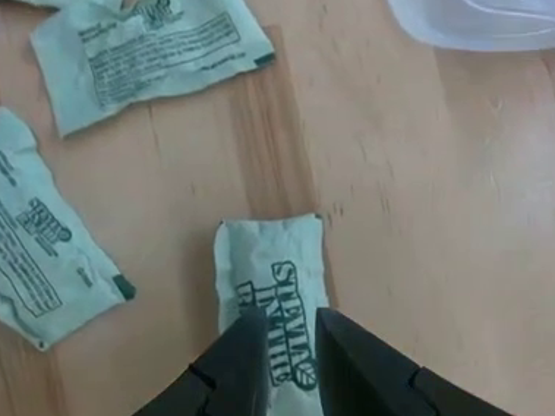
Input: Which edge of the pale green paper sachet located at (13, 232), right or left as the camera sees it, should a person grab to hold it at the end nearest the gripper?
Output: right
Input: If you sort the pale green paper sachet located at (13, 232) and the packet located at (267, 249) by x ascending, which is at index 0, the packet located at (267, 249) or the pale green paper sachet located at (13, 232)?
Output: the pale green paper sachet
